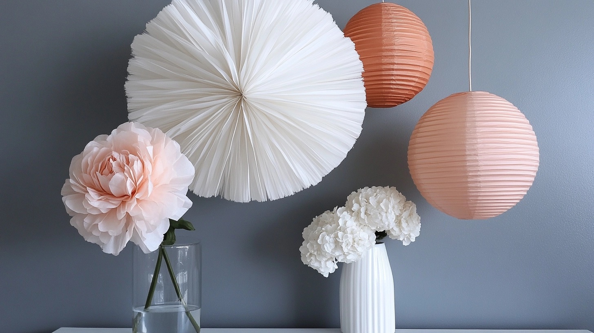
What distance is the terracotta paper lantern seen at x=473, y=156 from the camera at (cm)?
Roughly 99.5 cm

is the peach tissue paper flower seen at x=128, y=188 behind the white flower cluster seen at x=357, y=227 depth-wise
No

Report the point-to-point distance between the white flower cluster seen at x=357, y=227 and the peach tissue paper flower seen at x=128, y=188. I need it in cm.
Roughly 45.0 cm

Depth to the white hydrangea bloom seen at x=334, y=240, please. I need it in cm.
Roughly 107.0 cm

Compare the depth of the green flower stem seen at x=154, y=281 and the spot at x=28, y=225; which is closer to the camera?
The green flower stem seen at x=154, y=281

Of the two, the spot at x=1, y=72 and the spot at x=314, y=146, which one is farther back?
The spot at x=1, y=72

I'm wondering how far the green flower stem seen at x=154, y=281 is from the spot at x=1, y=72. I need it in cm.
Roughly 64.4 cm

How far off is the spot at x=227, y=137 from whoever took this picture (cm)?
Roughly 98.0 cm

